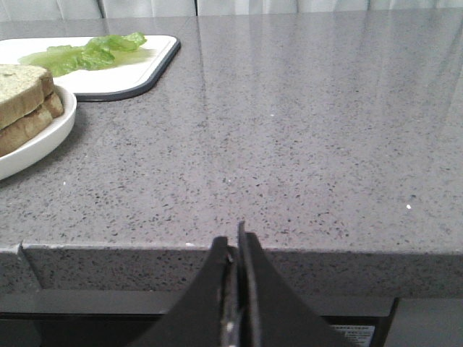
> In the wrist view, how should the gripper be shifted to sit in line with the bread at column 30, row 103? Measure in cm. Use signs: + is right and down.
[-16.6, -1.6]
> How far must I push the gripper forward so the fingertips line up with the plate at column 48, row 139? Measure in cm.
15.8
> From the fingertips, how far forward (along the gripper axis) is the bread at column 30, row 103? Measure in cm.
19.1
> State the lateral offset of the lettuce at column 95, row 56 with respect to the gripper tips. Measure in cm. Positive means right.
-17.0
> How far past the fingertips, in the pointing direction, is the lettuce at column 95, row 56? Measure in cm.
36.1
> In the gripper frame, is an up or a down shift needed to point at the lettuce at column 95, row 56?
up
